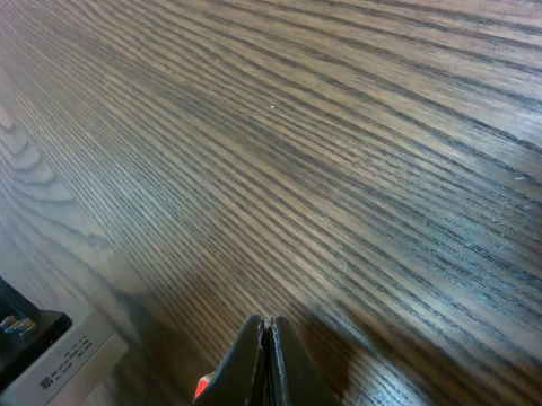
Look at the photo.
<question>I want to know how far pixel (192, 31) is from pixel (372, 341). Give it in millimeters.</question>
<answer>143 millimeters</answer>
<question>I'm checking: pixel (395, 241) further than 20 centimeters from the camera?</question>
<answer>No</answer>
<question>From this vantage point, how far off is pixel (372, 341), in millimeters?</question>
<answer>104 millimeters</answer>
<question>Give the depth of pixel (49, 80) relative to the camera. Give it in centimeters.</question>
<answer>25.7 centimeters</answer>
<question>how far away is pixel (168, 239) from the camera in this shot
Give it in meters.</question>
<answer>0.162 meters</answer>
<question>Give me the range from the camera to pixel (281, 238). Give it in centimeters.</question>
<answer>12.5 centimeters</answer>
